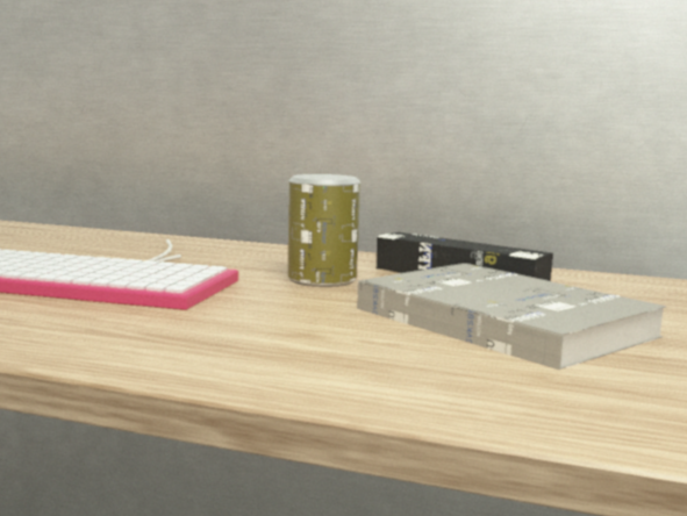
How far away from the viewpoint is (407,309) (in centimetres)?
70.4

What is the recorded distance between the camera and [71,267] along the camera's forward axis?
0.815 meters

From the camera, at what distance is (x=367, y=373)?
57.2 cm

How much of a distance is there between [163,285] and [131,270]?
78mm

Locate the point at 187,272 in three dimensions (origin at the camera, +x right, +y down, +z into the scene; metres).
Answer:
(-0.155, 0.014, 0.809)

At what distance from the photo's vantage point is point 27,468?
1.604 metres

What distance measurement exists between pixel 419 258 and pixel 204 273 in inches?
9.52

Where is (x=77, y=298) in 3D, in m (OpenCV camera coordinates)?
(-0.247, 0.037, 0.751)

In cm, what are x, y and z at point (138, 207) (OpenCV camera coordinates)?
(-35.7, -8.8, 142.1)

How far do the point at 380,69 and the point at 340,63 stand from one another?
6.6 cm

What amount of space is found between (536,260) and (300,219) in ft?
0.789

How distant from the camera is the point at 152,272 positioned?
0.804m

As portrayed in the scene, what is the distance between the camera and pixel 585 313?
653mm

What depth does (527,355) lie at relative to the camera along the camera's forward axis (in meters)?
0.613

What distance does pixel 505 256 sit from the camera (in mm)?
840

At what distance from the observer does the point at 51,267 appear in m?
0.812
